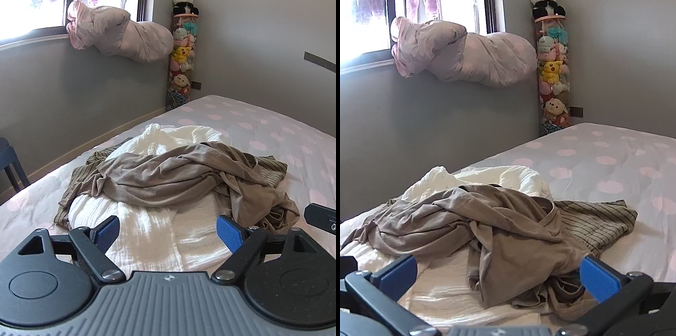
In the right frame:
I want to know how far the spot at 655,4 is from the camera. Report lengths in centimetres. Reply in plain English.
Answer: Looking through the camera, the spot at 655,4 is about 135.8 cm away.
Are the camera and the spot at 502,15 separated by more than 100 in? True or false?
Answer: False
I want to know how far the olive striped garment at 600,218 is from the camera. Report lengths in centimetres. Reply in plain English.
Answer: The z-distance from the camera to the olive striped garment at 600,218 is 46.6 cm.
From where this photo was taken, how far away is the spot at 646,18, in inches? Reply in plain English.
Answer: In this image, the depth of the spot at 646,18 is roughly 57.0 in.
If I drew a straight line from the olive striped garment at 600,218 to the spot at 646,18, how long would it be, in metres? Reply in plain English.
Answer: Taking depth into account, the olive striped garment at 600,218 and the spot at 646,18 are 1.785 m apart.
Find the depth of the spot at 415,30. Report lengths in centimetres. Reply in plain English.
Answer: The estimated depth of the spot at 415,30 from the camera is 114.1 cm.
